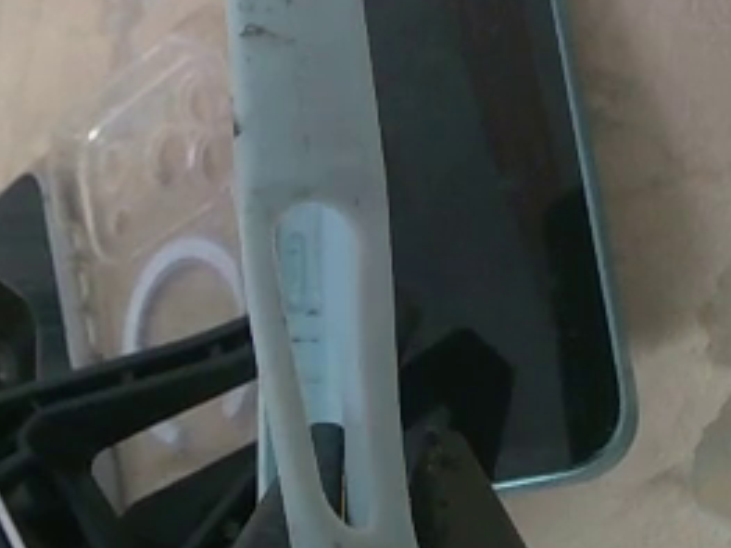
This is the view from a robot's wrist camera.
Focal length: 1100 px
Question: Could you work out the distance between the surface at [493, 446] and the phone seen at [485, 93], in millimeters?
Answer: 73 millimeters

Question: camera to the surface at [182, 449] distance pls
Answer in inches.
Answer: 11.9 inches

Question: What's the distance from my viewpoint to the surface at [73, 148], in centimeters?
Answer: 35.3 centimeters

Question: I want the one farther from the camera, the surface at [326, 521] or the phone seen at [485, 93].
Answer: the phone seen at [485, 93]

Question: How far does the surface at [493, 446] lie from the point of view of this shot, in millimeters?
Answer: 223 millimeters

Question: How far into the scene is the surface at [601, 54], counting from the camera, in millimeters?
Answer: 227 millimeters

